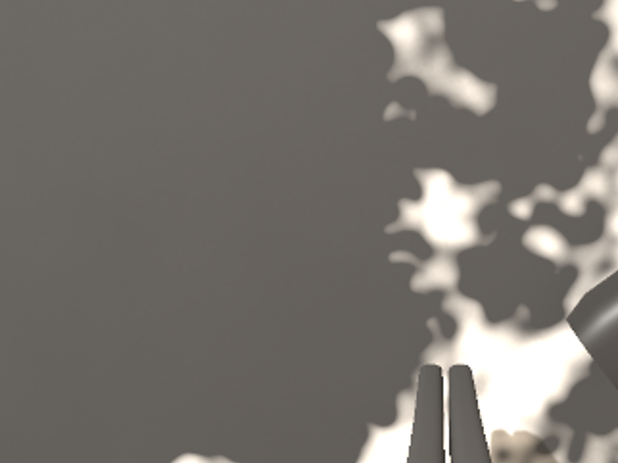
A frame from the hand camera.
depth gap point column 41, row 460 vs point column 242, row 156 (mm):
25
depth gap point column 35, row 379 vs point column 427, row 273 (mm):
21
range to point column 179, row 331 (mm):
131
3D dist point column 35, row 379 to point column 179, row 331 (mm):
32
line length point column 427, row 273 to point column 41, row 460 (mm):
91
